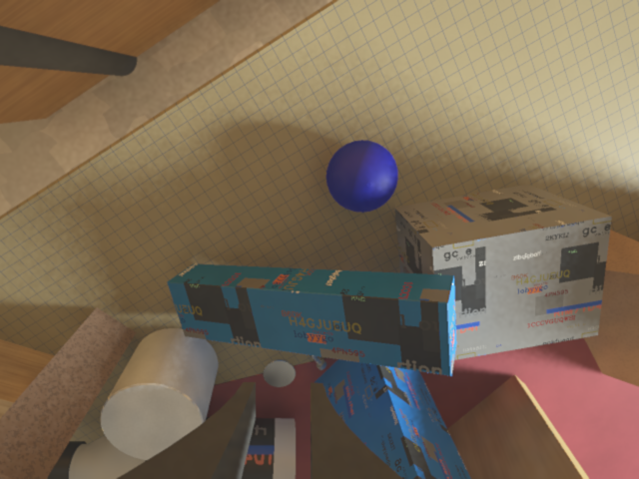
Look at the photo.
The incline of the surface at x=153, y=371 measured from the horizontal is 90 deg.
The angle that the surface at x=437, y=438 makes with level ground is 90 deg.
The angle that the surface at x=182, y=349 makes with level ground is 90 deg.
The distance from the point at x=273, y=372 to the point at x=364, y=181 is 17.3 centimeters.
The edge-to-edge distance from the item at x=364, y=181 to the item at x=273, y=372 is 13.4 centimeters.
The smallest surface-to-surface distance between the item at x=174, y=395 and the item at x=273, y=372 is 3.5 centimeters.
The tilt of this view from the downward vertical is 21 deg.
